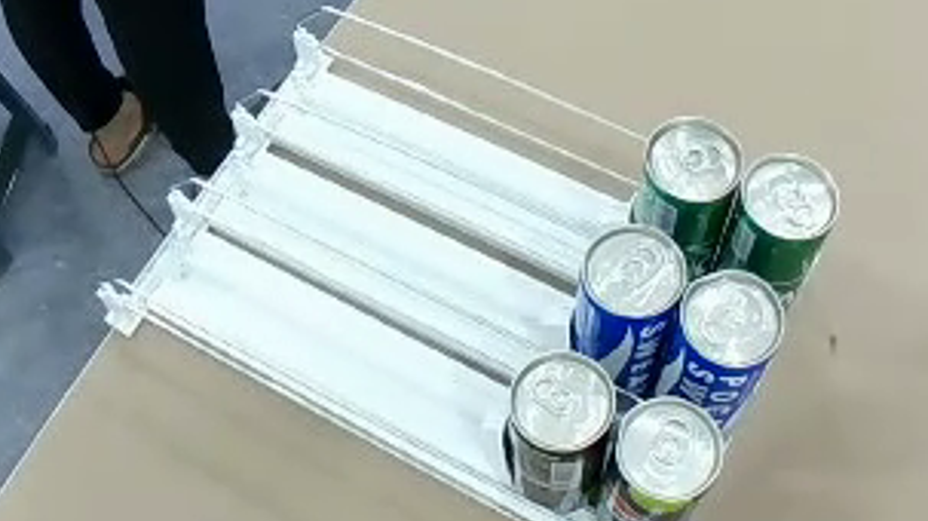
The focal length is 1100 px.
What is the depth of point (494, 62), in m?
0.754
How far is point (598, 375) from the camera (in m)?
0.525
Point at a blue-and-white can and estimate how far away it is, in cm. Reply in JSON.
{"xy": [635, 265], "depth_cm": 52.6}
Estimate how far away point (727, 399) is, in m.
0.538
